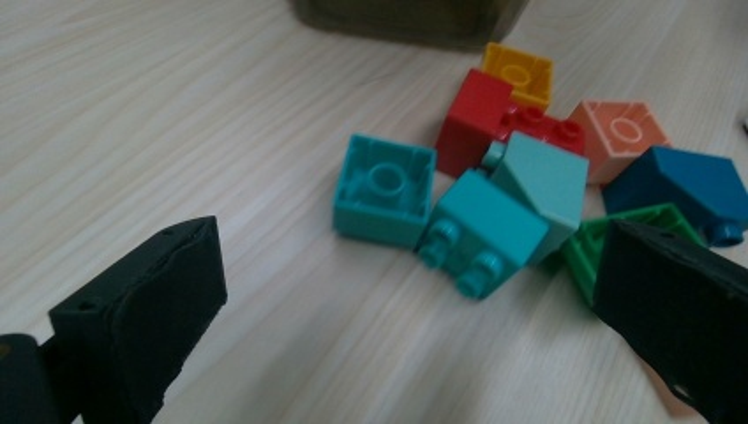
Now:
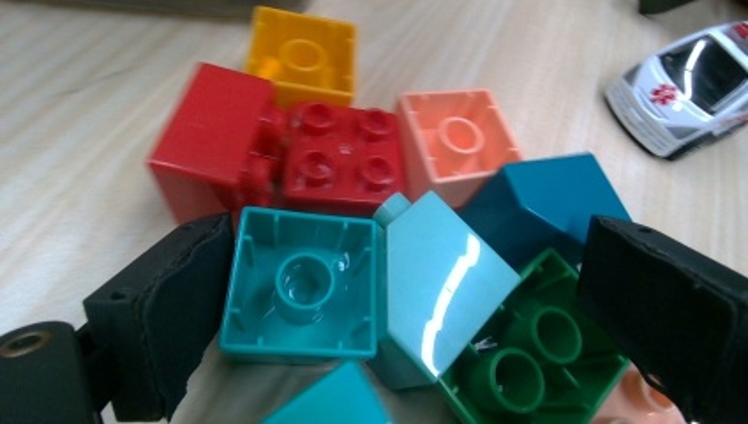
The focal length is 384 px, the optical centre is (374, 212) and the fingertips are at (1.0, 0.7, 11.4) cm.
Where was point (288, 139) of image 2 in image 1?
[511, 123]
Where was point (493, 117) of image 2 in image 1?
[649, 121]
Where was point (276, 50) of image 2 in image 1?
[498, 70]
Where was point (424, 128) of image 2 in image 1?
[599, 122]
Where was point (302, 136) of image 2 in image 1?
[519, 123]
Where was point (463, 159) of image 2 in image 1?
[627, 145]
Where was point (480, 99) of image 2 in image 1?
[640, 108]
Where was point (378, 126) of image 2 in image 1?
[571, 131]
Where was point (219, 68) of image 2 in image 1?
[482, 73]
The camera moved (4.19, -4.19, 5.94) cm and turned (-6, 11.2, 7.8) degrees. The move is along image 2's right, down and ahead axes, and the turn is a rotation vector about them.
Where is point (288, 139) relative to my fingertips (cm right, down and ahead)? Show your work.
Match in image 1: (511, 123)
Lens distortion: small
Corrected for the turn = (511, 123) rotated by (6, -11.2, -7.8) degrees = (418, 72)
Disparity in x = 418 − 288 = 130 px
Pixels from centre = 418 − 374 = 44 px
Depth = (focal length × move right − pixels from centre × move ahead) / disparity = (384 × 4.19 − 44 × 5.94) / 130 = (1608.96 − 261.36) / 130 = 1347.6 / 130 = 10.4 cm
Right of the camera = (x − centre x) × depth / focal length = (288 − 374) × 10.4 / 384 = -2.3 cm
Down from the camera = (y − centre y) × depth / focal length = (139 − 212) × 10.4 / 384 = -2.0 cm
From the fingertips = (right, down, depth) − fingertips = (-2.3, -2.0, 10.4) − (1.0, 0.7, 11.4) = (-3.3, -2.7, -1.0) cm
Is that point where the fingertips would close? no
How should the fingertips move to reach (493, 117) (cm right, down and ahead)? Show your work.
Match in image 1: (649, 121)
Lens distortion: small
Corrected for the turn = (649, 121) rotated by (6, -11.2, -7.8) degrees = (540, 60)
Disparity in y = 60 − 117 = -57 px
Pixels from centre = 60 − 212 = -152 px
Depth = (focal length × move down − pixels from centre × move ahead) / disparity = (384 × (-4.19) − (-152) × 5.94) / (-57) = (-1608.96 − (-902.88)) / (-57) = -706.08 / (-57) = 12.4 cm
Right of the camera = (x − centre x) × depth / focal length = (493 − 374) × 12.4 / 384 = 3.8 cm
Down from the camera = (y − centre y) × depth / focal length = (117 − 212) × 12.4 / 384 = -3.1 cm
From the fingertips = (right, down, depth) − fingertips = (3.8, -3.1, 12.4) − (1.0, 0.7, 11.4) = (2.8, -3.8, 1.0) cm
Is that point where the fingertips would close? no
